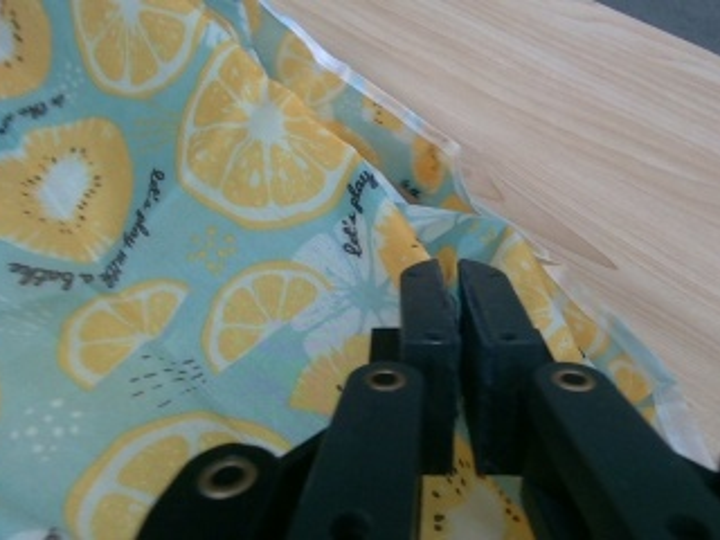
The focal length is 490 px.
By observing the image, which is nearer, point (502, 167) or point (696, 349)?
point (696, 349)

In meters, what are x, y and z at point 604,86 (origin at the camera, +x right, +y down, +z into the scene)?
(0.156, -0.117, 0.297)

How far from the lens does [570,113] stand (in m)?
0.291

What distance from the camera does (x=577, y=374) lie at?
69mm

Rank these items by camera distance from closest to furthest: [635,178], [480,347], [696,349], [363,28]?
[480,347] → [696,349] → [635,178] → [363,28]

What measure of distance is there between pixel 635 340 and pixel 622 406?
191 mm

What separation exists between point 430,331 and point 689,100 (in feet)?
0.999

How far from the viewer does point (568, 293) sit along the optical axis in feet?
0.775

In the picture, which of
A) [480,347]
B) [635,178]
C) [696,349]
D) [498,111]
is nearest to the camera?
[480,347]

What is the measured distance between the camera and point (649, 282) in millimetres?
237

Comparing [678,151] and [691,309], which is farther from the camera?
[678,151]

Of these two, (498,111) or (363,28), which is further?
(363,28)

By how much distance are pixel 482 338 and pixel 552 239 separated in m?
0.198

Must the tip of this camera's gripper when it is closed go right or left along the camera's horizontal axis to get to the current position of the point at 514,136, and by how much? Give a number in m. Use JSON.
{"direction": "right", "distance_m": 0.074}

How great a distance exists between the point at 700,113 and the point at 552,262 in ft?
0.475

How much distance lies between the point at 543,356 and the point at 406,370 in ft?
0.073

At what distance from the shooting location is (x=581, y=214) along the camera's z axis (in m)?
0.258

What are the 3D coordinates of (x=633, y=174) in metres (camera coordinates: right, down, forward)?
(0.157, -0.055, 0.266)

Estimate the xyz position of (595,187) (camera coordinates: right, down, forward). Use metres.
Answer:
(0.133, -0.047, 0.265)

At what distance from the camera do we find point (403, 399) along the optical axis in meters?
0.066

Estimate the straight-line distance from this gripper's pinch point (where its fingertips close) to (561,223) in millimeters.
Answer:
175

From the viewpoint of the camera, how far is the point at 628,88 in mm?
294

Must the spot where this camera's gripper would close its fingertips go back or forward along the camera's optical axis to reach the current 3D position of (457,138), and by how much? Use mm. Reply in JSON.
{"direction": "forward", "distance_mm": 181}

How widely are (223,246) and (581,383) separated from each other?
0.195m

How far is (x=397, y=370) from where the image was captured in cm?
7.2

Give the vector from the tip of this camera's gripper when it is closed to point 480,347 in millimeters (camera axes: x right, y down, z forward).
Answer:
(0, 6, -34)

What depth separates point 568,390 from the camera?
0.066 m
